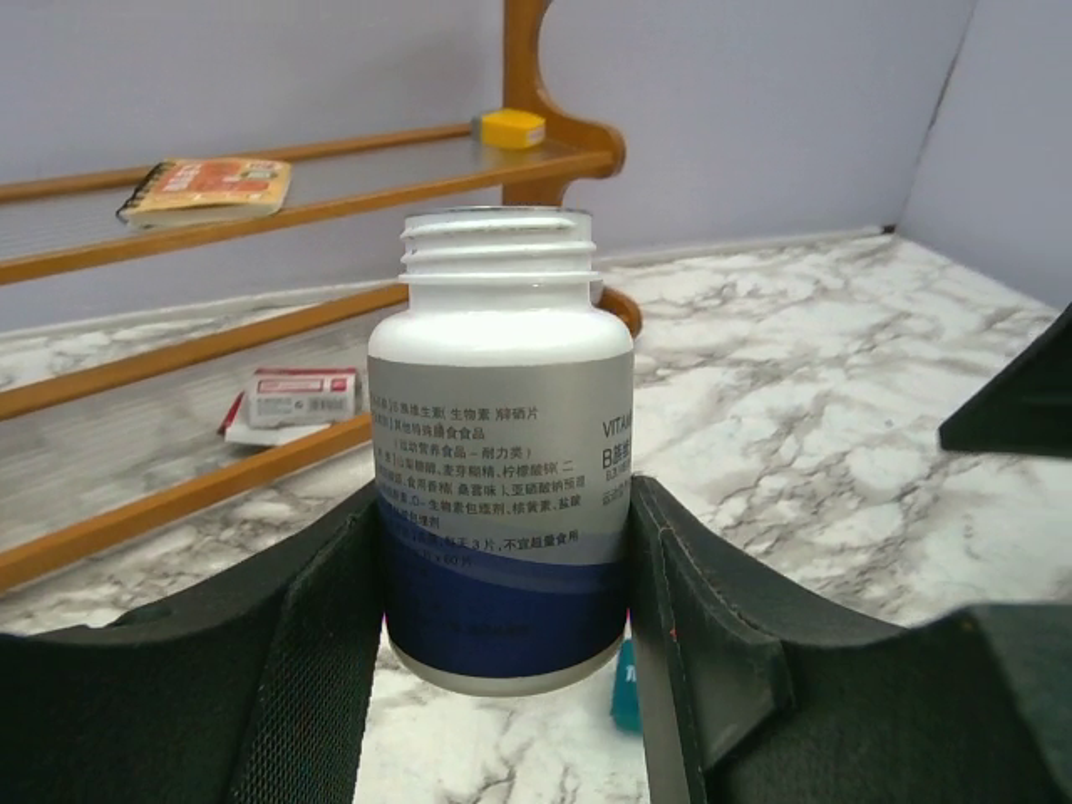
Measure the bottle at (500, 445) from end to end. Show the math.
Real span ~ 8.1 cm
Opposite edges: (500, 208), (500, 694)
Apparent span = 694 - 208 = 486 px
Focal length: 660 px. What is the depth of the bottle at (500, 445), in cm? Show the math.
Depth = focal length * real span / apparent span = 660 * 8.1 / 486 = 11.0 cm
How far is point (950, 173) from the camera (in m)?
0.832
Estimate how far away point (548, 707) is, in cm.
30.8
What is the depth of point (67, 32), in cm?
46.8
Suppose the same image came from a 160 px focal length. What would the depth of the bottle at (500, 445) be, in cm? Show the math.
Depth = focal length * real span / apparent span = 160 * 8.1 / 486 = 2.7 cm
